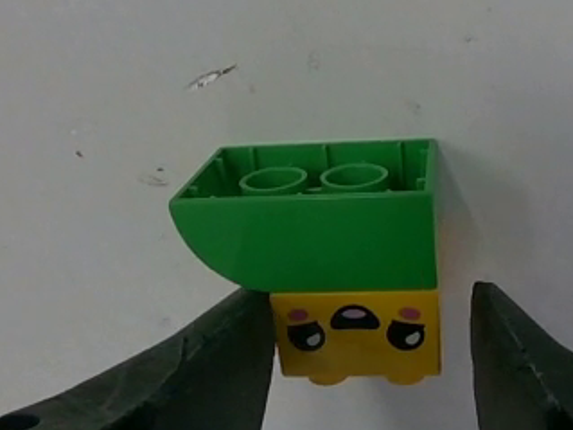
1. As seen in the photo, which lies farther from the camera: the sloped green brick at <318, 231> or pixel <300, 144>?
I'd go with pixel <300, 144>.
2. Between the yellow brick at <358, 333> and pixel <51, 261>, which is further from where the shot was taken?
Pixel <51, 261> sits farther back.
3. Does pixel <171, 206> sit beyond the 30 centimeters mark from the camera?
no
4. Depth-wise, which is further back, pixel <324, 6> or pixel <81, 261>?
That would be pixel <81, 261>.
5. If you stretched a string from the sloped green brick at <318, 231> straight to the yellow brick at <358, 333>, how long would it be?
2.2 centimeters or so.
6. Is distance camera to pixel <521, 9> smaller than 30 centimeters?
yes
7. Checking: how far is pixel <171, 206> from pixel <521, 9>?
That's roughly 7.6 centimeters.
8. Estimate the camera's range to pixel <33, 47>.
About 15.7 centimeters from the camera.
